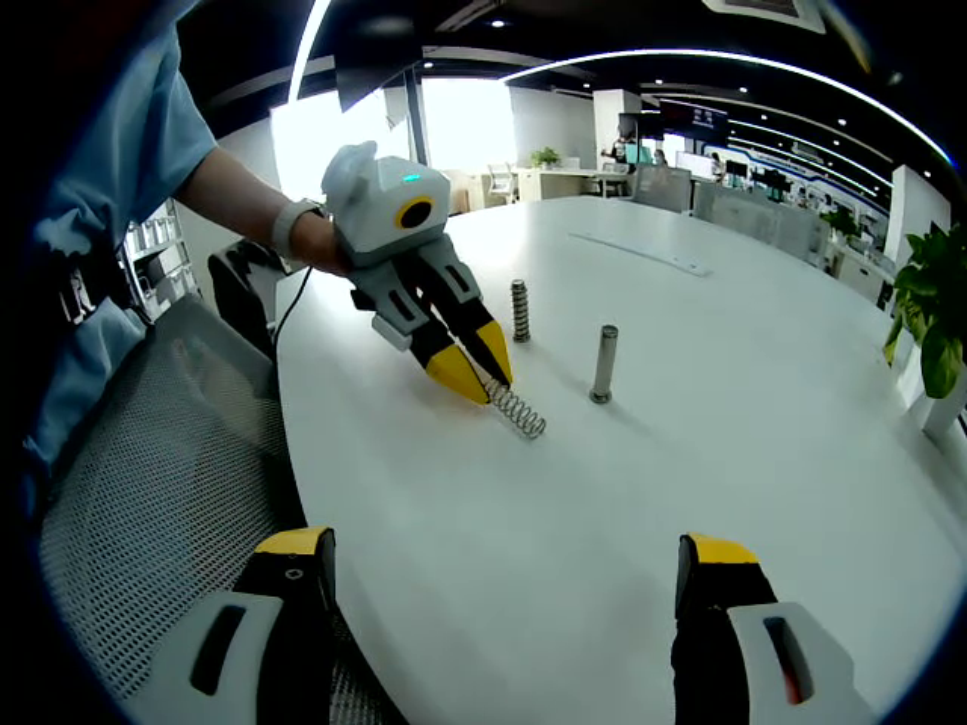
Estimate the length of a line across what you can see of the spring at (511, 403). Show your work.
True span: about 5.3 cm
Opposite edges: (488, 381), (540, 432)
Apparent span = sqrt((540 - 488)^2 + (432 - 381)^2) = 73 px
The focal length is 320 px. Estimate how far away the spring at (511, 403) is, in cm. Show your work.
Depth = focal length * true span / apparent span = 320 * 5.3 / 73 = 23.2 cm
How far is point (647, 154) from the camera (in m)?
2.687
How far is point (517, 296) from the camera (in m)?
0.272
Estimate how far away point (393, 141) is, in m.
0.899
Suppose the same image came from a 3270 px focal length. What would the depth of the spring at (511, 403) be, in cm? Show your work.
Depth = focal length * true span / apparent span = 3270 * 5.3 / 73 = 237.4 cm
